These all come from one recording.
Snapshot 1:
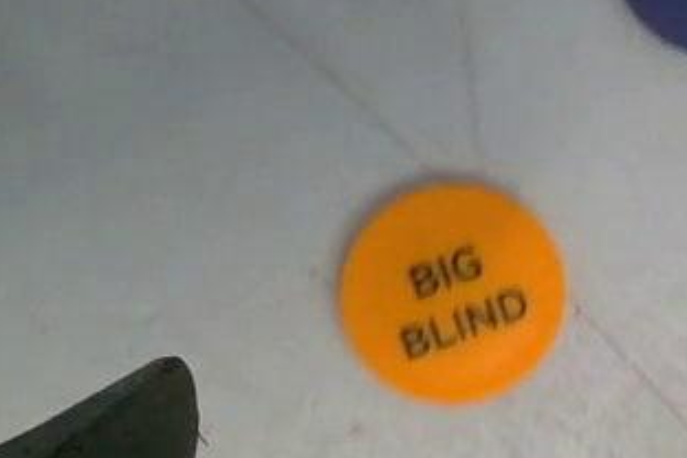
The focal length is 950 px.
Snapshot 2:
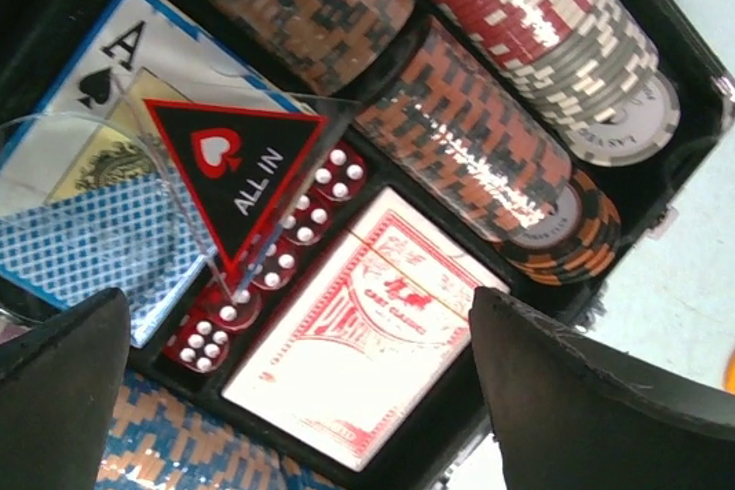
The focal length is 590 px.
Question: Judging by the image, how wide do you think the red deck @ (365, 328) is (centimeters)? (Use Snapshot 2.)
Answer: The red deck @ (365, 328) is roughly 8.9 centimetres across.

